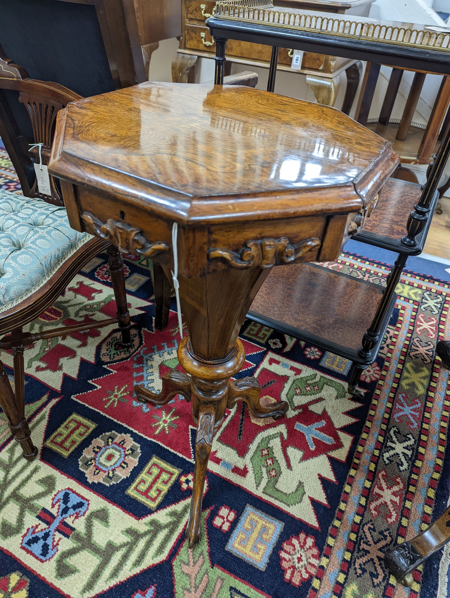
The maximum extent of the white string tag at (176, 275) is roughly 16 centimeters.
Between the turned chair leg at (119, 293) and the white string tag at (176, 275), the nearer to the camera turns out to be the white string tag.
